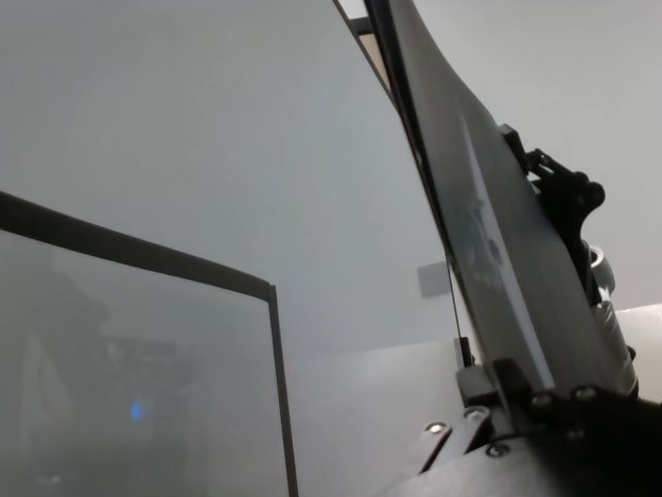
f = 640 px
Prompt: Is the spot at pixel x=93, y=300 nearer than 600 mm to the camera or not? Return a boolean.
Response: true

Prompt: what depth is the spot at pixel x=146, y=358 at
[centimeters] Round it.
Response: It's about 35 cm away.

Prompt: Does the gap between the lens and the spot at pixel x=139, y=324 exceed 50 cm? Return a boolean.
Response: false

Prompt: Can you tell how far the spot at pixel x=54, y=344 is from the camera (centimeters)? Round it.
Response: I'd say 30 cm.

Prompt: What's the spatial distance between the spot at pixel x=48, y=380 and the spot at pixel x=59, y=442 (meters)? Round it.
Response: Roughly 0.03 m.

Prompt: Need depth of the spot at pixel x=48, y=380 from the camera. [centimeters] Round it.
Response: It's roughly 29 cm from the lens.

